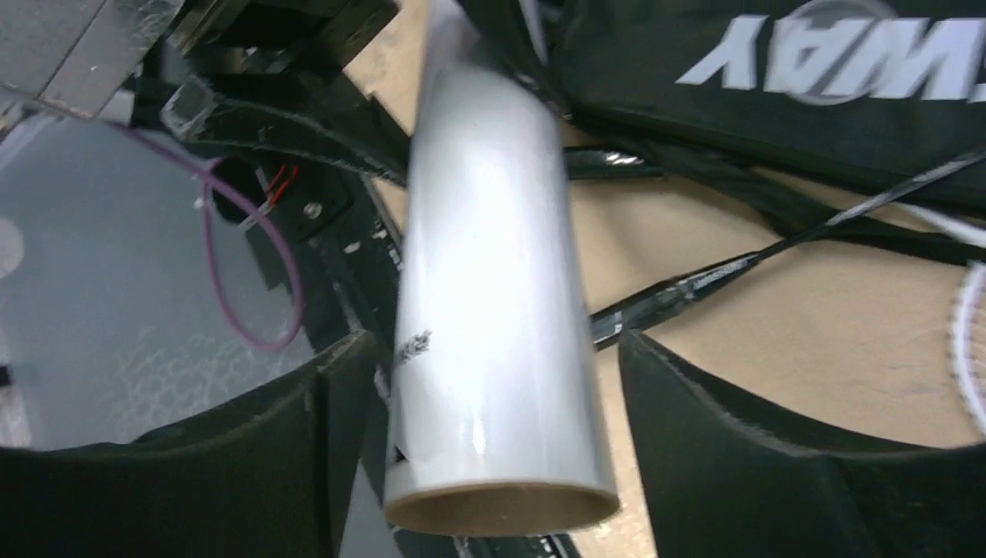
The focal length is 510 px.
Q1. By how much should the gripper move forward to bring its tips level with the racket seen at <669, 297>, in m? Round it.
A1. approx. 0.11 m

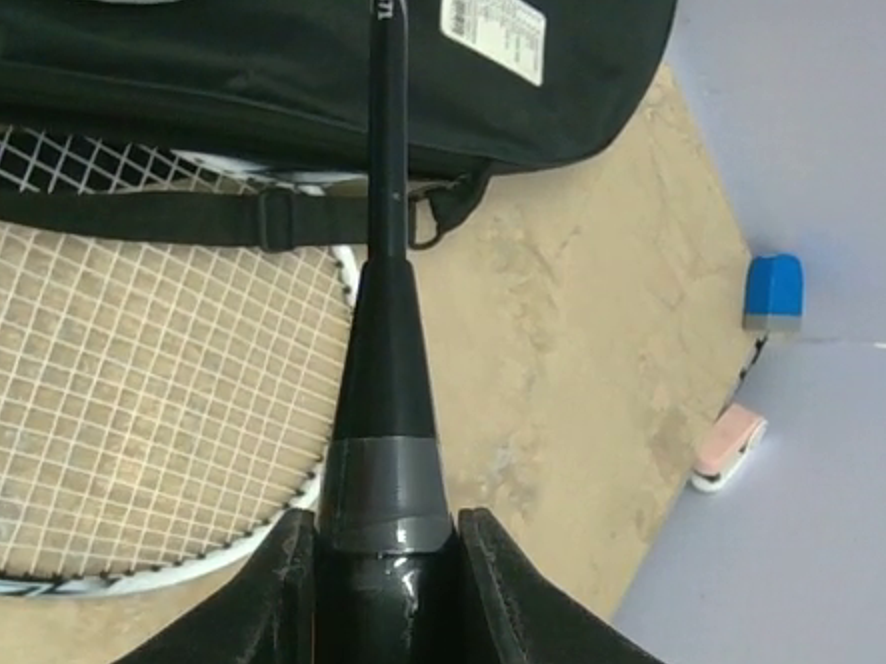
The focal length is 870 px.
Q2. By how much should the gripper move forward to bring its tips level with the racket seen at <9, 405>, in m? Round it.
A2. approx. 0.11 m

